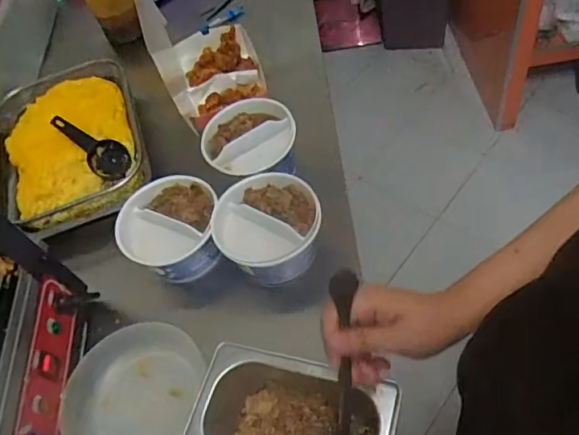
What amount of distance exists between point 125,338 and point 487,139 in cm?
150.4

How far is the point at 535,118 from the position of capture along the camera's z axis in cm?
175.9

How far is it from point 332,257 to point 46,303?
0.362 metres

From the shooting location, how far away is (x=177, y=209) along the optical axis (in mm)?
650

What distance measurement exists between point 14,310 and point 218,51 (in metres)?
0.507

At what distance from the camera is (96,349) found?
0.575 metres

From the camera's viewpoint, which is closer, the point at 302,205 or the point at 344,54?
the point at 302,205

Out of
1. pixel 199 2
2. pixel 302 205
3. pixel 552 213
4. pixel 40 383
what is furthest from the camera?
pixel 199 2

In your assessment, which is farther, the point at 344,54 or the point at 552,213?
the point at 344,54

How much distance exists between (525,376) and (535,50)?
163.3cm

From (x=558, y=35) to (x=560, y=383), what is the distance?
1667 millimetres

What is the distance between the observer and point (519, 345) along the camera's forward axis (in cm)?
32.2

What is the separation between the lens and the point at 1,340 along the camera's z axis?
1.716 ft

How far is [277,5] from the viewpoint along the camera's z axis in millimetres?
1057

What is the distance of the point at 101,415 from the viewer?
0.559 meters

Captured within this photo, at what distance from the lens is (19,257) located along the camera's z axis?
549 millimetres

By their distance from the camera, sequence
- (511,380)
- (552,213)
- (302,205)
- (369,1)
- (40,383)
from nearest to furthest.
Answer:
(511,380) → (552,213) → (40,383) → (302,205) → (369,1)

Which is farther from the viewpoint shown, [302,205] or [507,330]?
[302,205]

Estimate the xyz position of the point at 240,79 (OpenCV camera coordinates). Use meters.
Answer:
(-0.075, -0.215, 0.804)

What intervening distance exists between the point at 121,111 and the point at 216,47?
0.184 m

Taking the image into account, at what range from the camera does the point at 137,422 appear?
57.5 centimetres

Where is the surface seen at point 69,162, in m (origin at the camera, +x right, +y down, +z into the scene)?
(-0.327, -0.082, 0.784)

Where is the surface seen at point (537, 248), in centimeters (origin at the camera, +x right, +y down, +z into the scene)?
(19.4, 2.4, 39.0)
